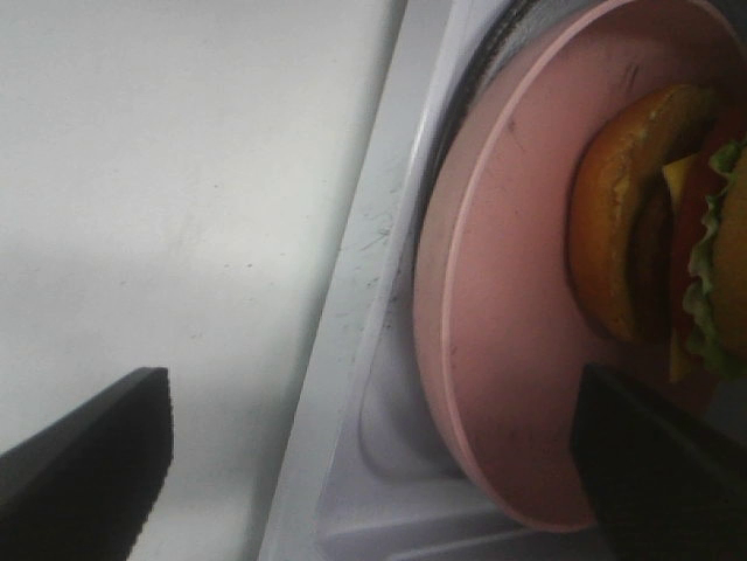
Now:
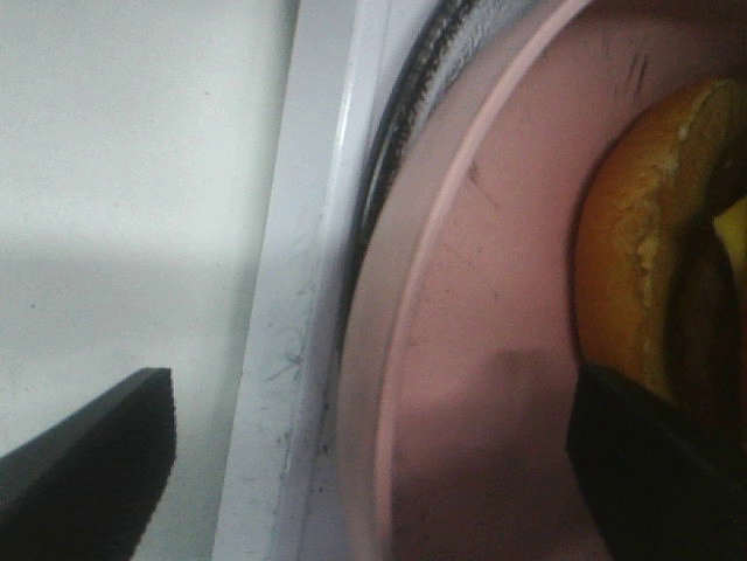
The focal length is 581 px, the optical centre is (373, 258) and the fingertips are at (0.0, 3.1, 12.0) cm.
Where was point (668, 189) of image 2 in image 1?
[638, 150]
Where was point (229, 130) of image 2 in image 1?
[346, 86]
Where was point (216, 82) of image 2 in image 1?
[342, 53]
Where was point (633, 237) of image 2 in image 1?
[611, 178]
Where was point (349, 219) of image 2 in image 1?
[431, 143]
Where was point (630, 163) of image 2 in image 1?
[616, 131]
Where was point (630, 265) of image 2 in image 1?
[608, 197]
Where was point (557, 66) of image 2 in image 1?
[573, 63]
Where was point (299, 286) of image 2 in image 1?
[392, 187]
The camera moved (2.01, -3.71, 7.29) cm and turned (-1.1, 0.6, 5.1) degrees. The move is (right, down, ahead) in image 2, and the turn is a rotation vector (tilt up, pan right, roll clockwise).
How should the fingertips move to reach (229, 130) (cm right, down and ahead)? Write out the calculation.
In image 1: (346, 86)
Lens distortion: small
Corrected for the turn = (346, 86) rotated by (1.1, -0.6, -5.1) degrees = (324, 77)
Shift in x = 324 - 229 = 95 px
Pixels from centre = 324 - 373 = -49 px
Depth = (focal length * move right - pixels from centre * move ahead) / shift = (581 * 2.01 - (-49) * 7.29) / 95 = (1167.81 - (-357.21)) / 95 = 1525.02 / 95 = 16.1 cm
Right of the camera = (x - centre x) * depth / focal length = (229 - 373) * 16.1 / 581 = -4.0 cm
Down from the camera = (y - centre y) * depth / focal length = (130 - 258) * 16.1 / 581 = -3.5 cm
Offset = (right, down, depth) - fingertips = (-4.0, -3.5, 16.1) - (0.0, 3.1, 12.0) = (-4.0, -6.6, 4.1) cm
Would the fingertips close on that exact spot? no
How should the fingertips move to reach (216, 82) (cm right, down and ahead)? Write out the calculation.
In image 1: (342, 53)
Lens distortion: small
Corrected for the turn = (342, 53) rotated by (1.1, -0.6, -5.1) degrees = (317, 44)
Shift in x = 317 - 216 = 101 px
Pixels from centre = 317 - 373 = -56 px
Depth = (focal length * move right - pixels from centre * move ahead) / shift = (581 * 2.01 - (-56) * 7.29) / 101 = (1167.81 - (-408.24)) / 101 = 1576.05 / 101 = 15.6 cm
Right of the camera = (x - centre x) * depth / focal length = (216 - 373) * 15.6 / 581 = -4.2 cm
Down from the camera = (y - centre y) * depth / focal length = (82 - 258) * 15.6 / 581 = -4.7 cm
Offset = (right, down, depth) - fingertips = (-4.2, -4.7, 15.6) - (0.0, 3.1, 12.0) = (-4.2, -7.8, 3.6) cm
Would the fingertips close on that exact spot? no
